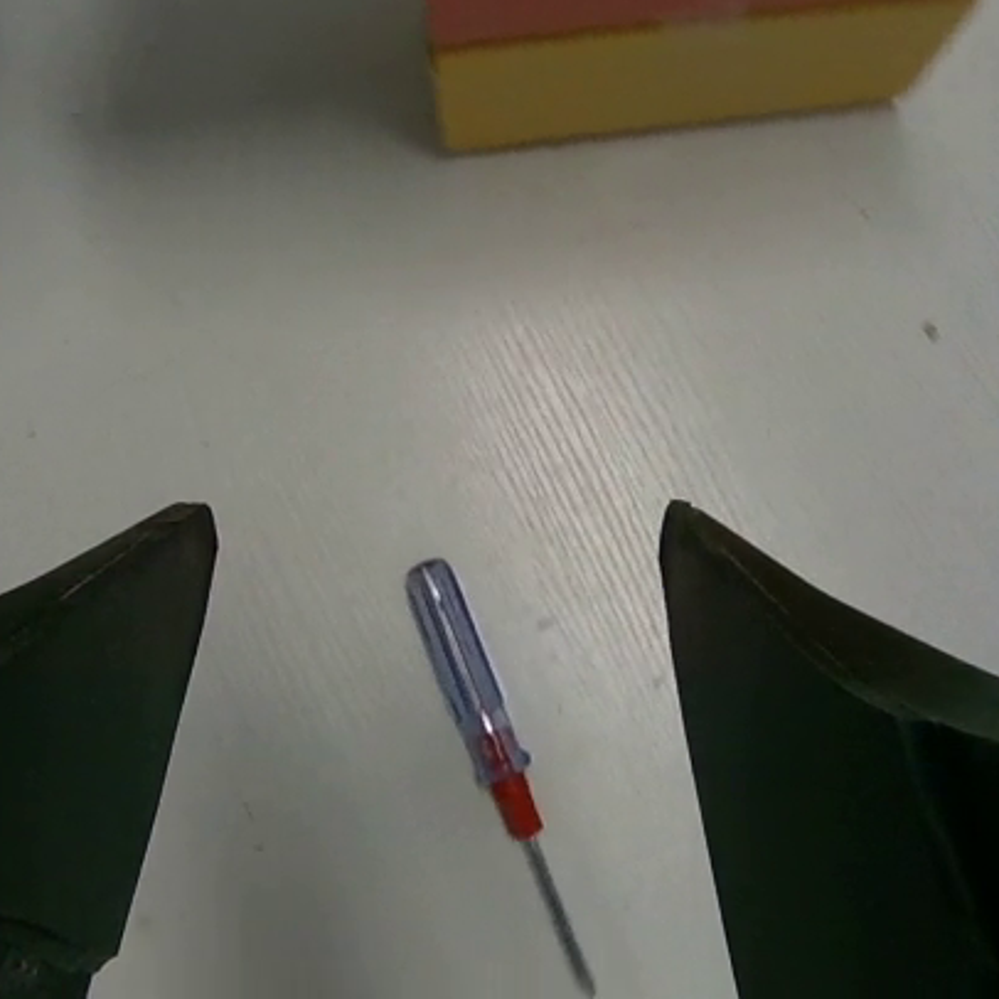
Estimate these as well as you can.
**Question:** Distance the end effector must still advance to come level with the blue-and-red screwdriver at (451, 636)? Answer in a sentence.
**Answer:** The forward offset of the blue-and-red screwdriver at (451, 636) from the gripper's fingertips along the gripper's axis is 3.3 inches.

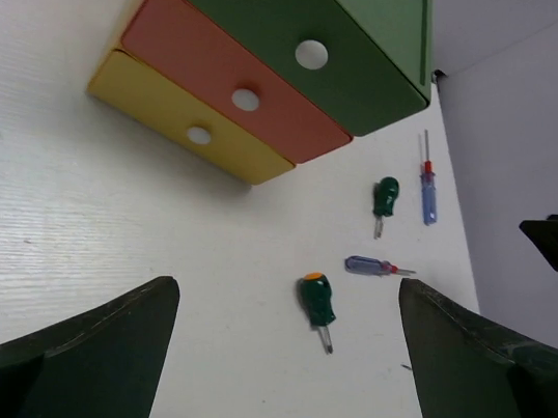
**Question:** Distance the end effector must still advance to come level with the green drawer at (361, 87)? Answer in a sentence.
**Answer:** The forward offset of the green drawer at (361, 87) from the gripper's fingertips along the gripper's axis is 7.8 inches.

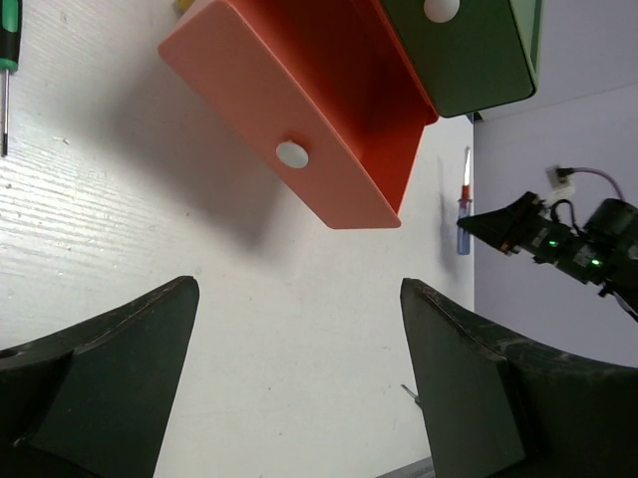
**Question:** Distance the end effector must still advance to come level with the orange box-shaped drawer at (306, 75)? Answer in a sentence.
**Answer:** The forward offset of the orange box-shaped drawer at (306, 75) from the gripper's fingertips along the gripper's axis is 8.6 inches.

